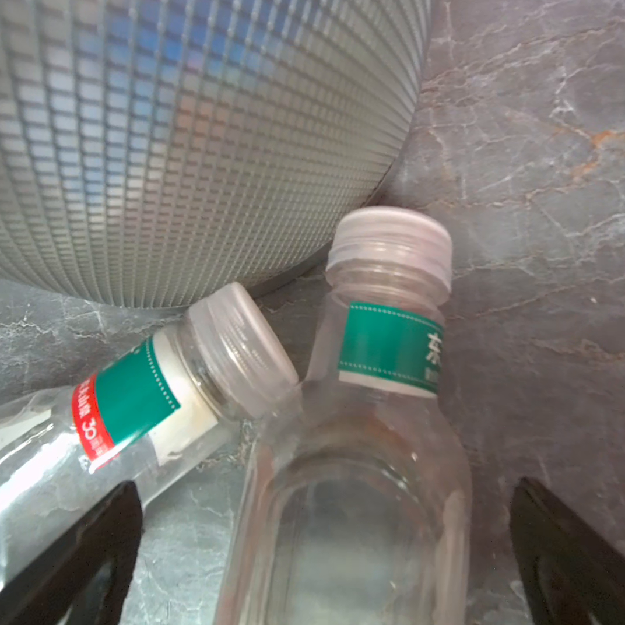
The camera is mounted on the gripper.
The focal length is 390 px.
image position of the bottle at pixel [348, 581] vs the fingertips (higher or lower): lower
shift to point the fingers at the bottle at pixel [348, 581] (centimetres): right: 0.8; down: 1.8
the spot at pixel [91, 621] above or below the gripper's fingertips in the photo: below
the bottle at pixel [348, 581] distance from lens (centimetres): 9.6
